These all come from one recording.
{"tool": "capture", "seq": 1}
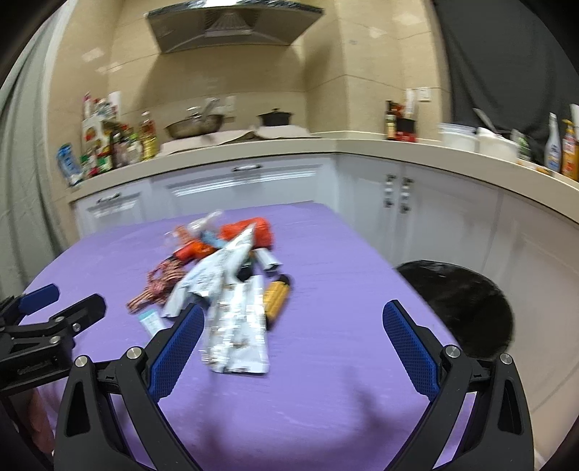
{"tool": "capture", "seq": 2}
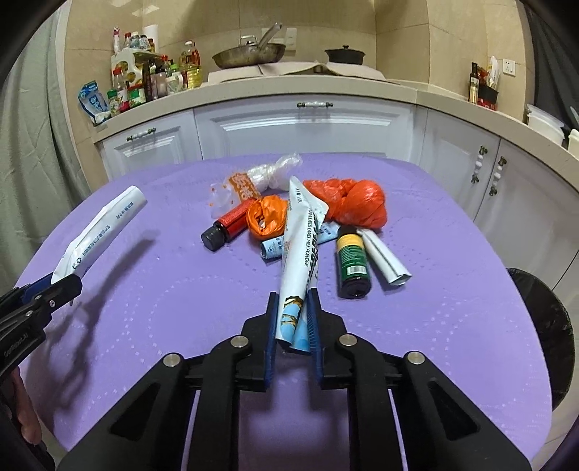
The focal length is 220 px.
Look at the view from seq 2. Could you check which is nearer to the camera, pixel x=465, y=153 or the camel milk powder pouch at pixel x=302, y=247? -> Looks like the camel milk powder pouch at pixel x=302, y=247.
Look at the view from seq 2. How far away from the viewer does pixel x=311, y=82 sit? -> Roughly 56.4 centimetres from the viewpoint.
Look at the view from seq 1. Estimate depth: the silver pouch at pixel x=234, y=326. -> The camera is 17.3 centimetres from the silver pouch at pixel x=234, y=326.
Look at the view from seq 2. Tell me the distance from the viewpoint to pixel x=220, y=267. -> The depth is 19.2 centimetres.
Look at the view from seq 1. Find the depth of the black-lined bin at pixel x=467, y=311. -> Close to 36.1 centimetres.
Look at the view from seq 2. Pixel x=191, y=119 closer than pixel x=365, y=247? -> no
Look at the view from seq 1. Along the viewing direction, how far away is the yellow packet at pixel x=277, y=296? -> Roughly 22.2 centimetres.
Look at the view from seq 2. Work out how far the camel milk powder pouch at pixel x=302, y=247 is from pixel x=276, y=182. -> Approximately 16.7 centimetres.
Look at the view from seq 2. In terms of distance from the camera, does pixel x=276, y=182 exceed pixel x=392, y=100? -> no
